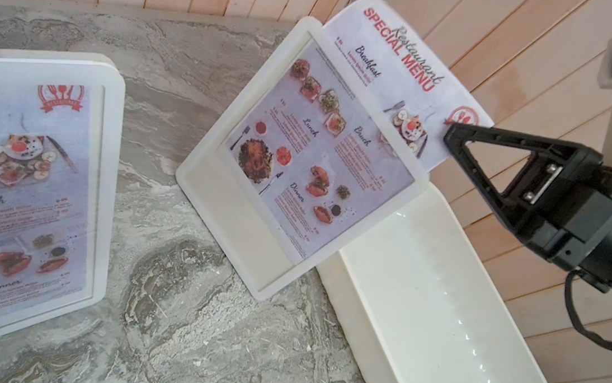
[request] Report the depth value at the large shallow white tray at (445, 327).
[a] 209.5 cm [b] 54.9 cm [c] 85.8 cm [d] 134.0 cm
[reply] [b]
[request] The large shallow white tray at (445, 327) and the white menu holder at (213, 190): distance?
[a] 18.3 cm [b] 8.8 cm [c] 38.2 cm [d] 4.2 cm
[reply] [c]
[request] Depth of the point at (528, 113) minus depth of the white menu holder at (213, 190)?
[a] 22.4 cm [b] 44.8 cm
[reply] [a]
[request] how far away is the point at (310, 26) from the camera in this shot
[a] 14.3 cm [b] 30.4 cm [c] 6.8 cm
[reply] [b]
[request] Can you tell if the point at (165, 19) is more than 22 cm away from the camera?
[a] Yes [b] No
[reply] [a]
[request] Tell me how far into the scene the point at (328, 245) sits, measured from the camera.
[a] 34.6 cm [b] 72.1 cm [c] 150.0 cm [d] 16.6 cm
[reply] [a]
